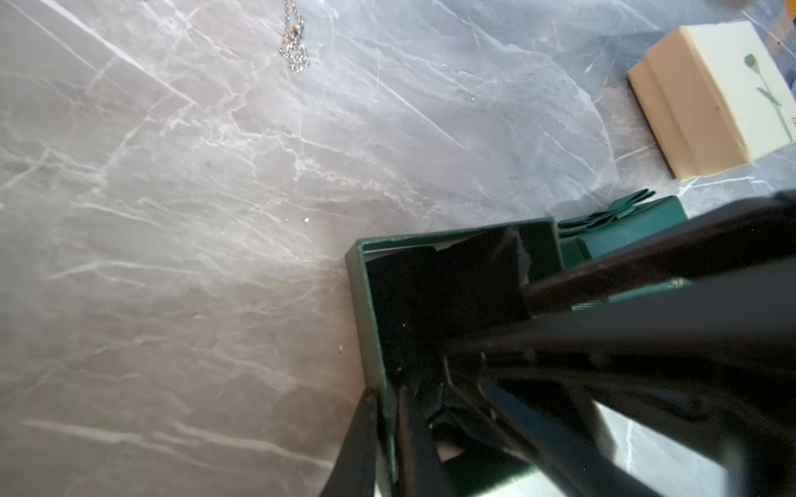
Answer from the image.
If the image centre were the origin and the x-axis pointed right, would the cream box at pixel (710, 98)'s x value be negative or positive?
positive
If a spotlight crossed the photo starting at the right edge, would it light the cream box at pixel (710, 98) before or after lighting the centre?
before
